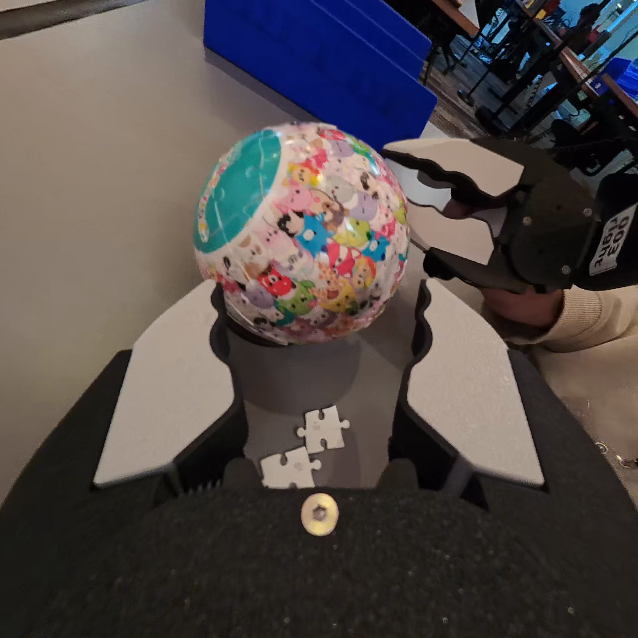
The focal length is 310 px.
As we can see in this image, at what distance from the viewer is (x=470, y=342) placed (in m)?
0.089

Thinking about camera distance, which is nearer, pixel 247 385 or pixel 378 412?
pixel 247 385

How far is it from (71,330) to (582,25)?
414.8 cm

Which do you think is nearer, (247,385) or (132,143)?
(247,385)

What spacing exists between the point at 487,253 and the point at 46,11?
0.430m

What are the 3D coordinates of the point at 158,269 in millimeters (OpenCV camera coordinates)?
(-111, -35, 214)

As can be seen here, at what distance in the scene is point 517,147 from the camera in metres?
0.193

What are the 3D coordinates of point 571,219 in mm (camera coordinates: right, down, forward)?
(167, -67, 196)

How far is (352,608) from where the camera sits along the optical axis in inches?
1.67

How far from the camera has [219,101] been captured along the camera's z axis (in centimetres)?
31.8

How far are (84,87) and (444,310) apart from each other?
13.31 inches

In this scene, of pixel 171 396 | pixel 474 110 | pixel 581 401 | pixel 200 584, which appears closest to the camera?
pixel 200 584

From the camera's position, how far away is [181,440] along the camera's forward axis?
0.066 m

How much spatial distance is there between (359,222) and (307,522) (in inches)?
4.33

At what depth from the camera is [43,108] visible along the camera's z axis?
0.224m

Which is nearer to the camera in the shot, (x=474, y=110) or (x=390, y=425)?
(x=390, y=425)

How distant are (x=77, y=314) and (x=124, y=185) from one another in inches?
4.29

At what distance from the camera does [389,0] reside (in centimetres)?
123.4

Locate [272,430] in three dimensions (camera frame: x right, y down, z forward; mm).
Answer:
(-30, 71, 204)

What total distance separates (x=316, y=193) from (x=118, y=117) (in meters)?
0.241

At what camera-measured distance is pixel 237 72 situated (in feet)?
1.168

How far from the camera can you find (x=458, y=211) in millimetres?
239

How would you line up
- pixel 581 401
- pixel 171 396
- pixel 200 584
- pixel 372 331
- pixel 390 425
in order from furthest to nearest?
1. pixel 581 401
2. pixel 372 331
3. pixel 390 425
4. pixel 171 396
5. pixel 200 584
